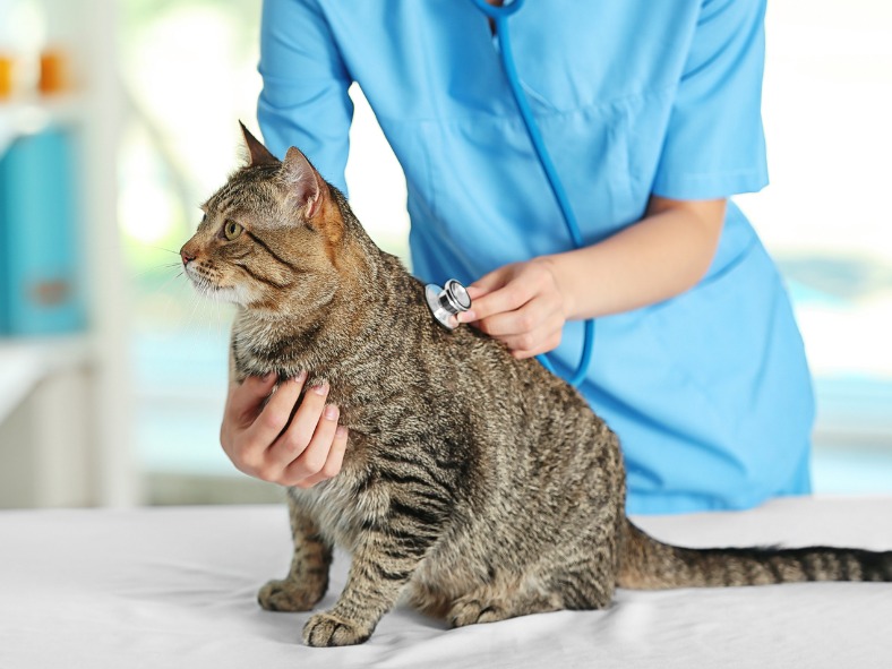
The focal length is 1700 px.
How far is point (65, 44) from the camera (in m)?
2.70
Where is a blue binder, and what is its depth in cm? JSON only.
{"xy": [37, 237], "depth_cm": 267.9}
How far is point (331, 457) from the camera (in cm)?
131.4
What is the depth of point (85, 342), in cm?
275.1
